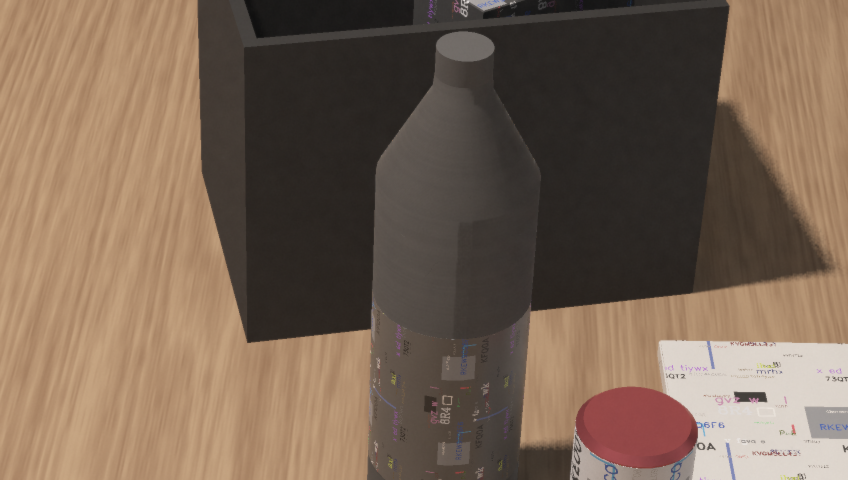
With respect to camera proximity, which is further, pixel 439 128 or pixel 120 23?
pixel 120 23

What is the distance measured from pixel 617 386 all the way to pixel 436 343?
0.247m

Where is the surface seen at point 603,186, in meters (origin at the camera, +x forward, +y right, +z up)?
(1.468, 0.114, 0.034)

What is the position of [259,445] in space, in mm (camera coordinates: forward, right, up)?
(1396, -100, -124)

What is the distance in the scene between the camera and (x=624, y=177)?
1.467m

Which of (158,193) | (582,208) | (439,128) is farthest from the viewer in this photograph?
(158,193)

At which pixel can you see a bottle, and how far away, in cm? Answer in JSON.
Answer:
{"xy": [452, 280], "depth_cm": 121.3}

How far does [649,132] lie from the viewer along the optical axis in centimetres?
145.1

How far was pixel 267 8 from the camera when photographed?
5.114ft

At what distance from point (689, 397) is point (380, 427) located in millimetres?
230

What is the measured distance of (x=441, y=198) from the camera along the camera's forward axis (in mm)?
1190

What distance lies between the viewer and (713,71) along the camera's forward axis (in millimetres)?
1435

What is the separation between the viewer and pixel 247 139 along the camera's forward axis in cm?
138.6

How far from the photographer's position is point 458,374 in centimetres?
125.0

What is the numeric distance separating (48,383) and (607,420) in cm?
38.8

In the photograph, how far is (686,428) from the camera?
4.047 feet

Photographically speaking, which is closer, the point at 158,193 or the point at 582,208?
the point at 582,208

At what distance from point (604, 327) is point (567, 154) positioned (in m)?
0.127
